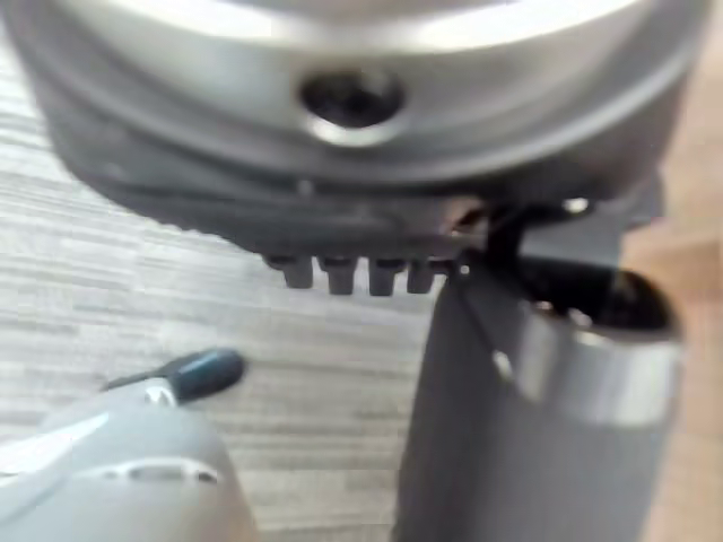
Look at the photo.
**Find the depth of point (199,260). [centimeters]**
The depth is 54.0 centimeters.

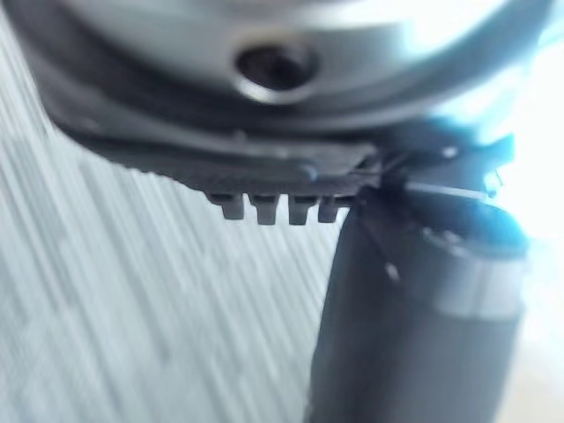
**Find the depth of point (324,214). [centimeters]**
The depth is 11.9 centimeters.

